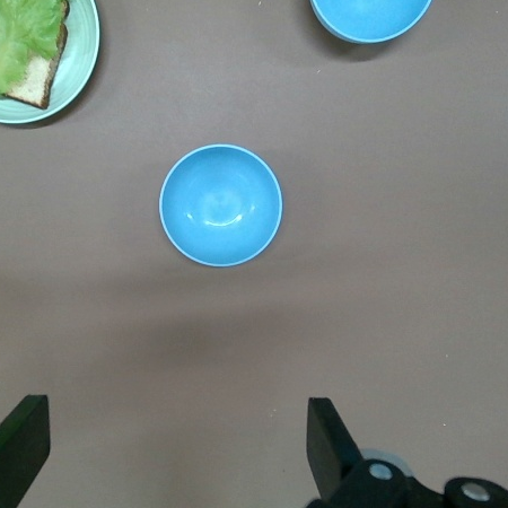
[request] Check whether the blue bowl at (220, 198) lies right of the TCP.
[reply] Yes.
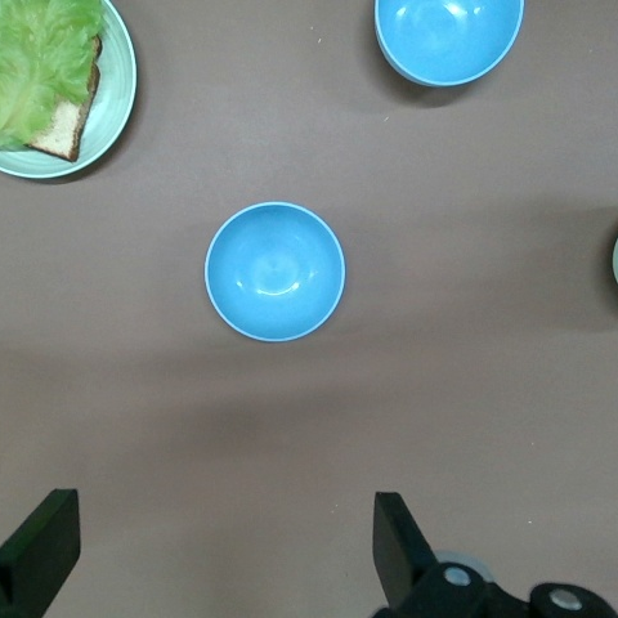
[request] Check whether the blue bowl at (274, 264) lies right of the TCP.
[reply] Yes.
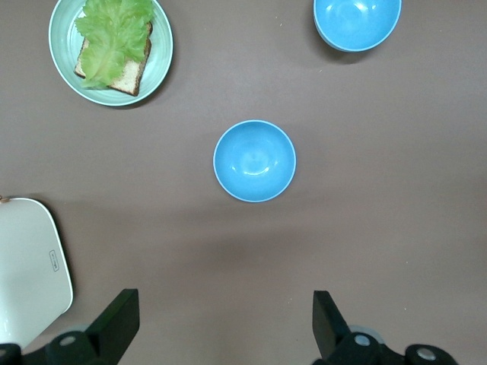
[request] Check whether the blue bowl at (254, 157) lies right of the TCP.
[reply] Yes.
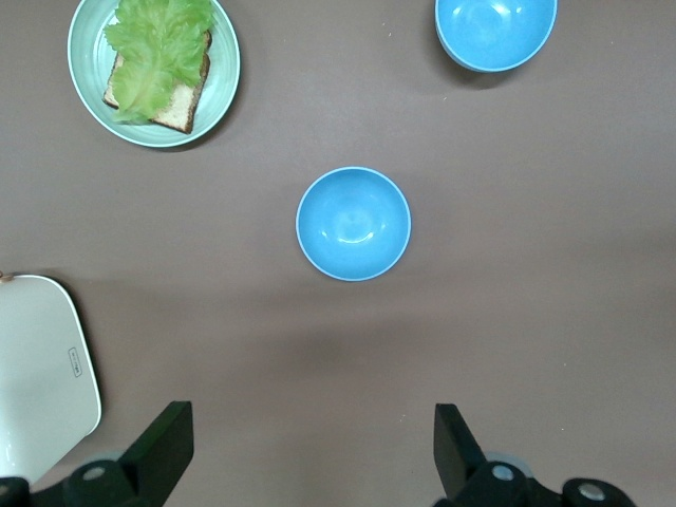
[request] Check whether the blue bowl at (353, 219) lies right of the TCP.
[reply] Yes.
